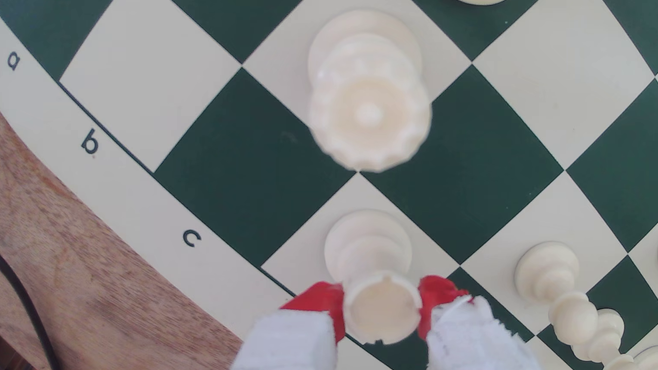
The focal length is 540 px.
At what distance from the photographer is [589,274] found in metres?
0.133

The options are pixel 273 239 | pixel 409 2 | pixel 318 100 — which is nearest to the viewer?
pixel 318 100

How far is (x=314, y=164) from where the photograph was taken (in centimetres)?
12.4

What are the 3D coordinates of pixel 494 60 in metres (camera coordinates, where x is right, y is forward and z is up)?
(0.037, 0.113, 0.028)

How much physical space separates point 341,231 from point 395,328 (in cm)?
3.0

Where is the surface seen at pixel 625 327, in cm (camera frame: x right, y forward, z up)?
(9.4, 14.0, -4.6)

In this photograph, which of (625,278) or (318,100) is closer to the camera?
(318,100)

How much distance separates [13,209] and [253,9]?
0.318 ft

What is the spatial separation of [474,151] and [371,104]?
2.42 inches

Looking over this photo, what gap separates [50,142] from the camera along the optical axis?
0.409 feet

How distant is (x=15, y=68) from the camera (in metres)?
0.117

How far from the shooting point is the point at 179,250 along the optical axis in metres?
0.135

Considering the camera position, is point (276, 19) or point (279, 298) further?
point (279, 298)

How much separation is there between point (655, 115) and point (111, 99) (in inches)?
5.50

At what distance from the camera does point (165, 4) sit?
0.364 ft

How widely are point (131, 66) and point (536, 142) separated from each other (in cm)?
9.9

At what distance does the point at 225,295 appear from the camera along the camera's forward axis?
0.139m

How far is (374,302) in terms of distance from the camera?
104 mm

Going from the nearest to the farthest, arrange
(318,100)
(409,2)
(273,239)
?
(318,100)
(409,2)
(273,239)

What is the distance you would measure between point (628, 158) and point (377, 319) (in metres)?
0.078

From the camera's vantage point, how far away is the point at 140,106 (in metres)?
0.121

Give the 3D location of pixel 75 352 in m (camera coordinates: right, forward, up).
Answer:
(-0.090, 0.155, -0.059)
